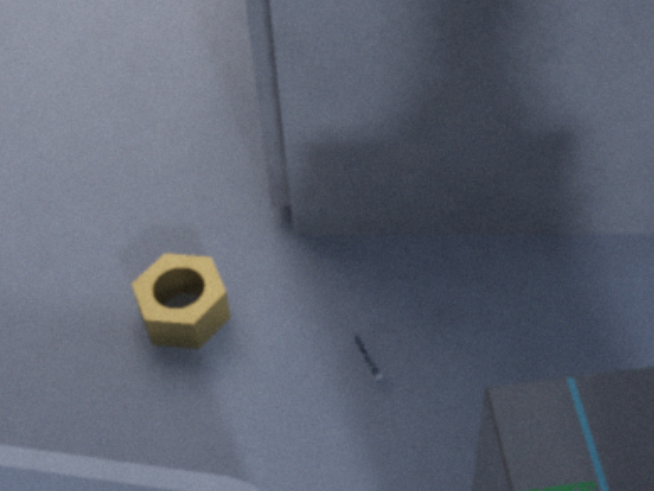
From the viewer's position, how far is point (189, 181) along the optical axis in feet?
1.87

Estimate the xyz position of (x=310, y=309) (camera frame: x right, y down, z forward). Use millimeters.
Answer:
(-8, 30, 514)

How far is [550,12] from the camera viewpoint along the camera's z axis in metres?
0.43

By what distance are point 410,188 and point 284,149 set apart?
6.3cm

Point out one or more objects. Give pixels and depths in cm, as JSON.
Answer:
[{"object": "nut", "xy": [177, 282], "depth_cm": 51.6}]

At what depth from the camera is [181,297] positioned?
522 millimetres

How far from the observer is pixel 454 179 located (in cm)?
50.9

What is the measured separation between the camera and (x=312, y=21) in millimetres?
440

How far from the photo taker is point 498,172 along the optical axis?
505mm

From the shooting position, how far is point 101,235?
0.55m

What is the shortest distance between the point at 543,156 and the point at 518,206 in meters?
0.04

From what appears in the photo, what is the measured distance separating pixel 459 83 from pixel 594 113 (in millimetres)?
63

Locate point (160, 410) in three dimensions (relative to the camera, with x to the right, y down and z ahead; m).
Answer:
(-0.073, 0.073, 0.482)

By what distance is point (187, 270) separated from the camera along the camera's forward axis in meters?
0.51
